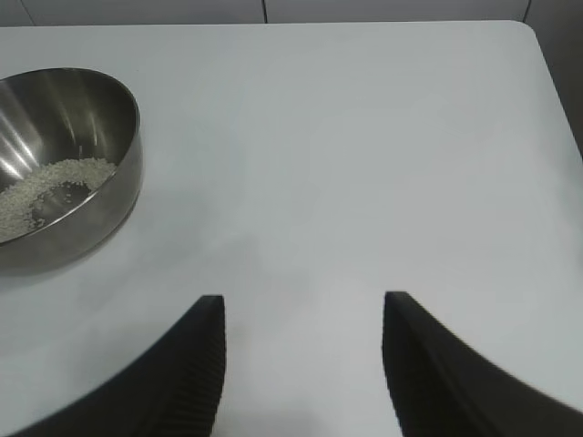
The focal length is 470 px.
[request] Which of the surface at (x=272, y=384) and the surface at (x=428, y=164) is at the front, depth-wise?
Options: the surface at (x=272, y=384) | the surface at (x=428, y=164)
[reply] the surface at (x=272, y=384)
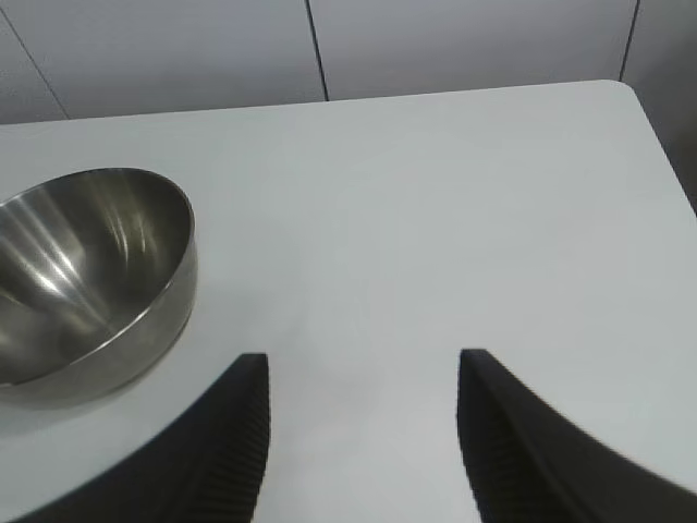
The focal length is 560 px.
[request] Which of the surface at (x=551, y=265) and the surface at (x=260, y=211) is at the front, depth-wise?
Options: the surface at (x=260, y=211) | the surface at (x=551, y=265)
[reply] the surface at (x=551, y=265)
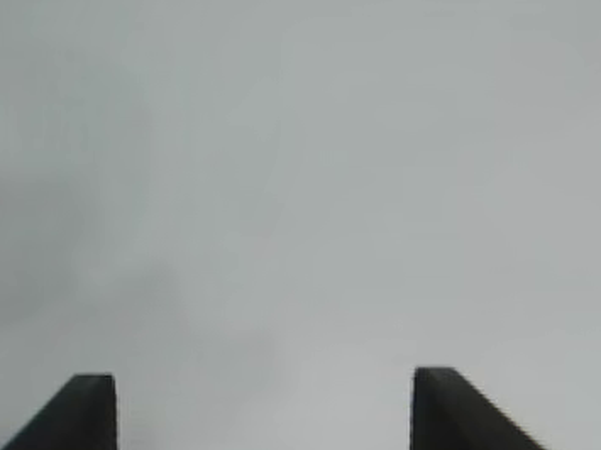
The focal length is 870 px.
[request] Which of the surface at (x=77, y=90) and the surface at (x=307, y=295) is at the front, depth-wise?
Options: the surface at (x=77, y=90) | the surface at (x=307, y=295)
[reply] the surface at (x=307, y=295)
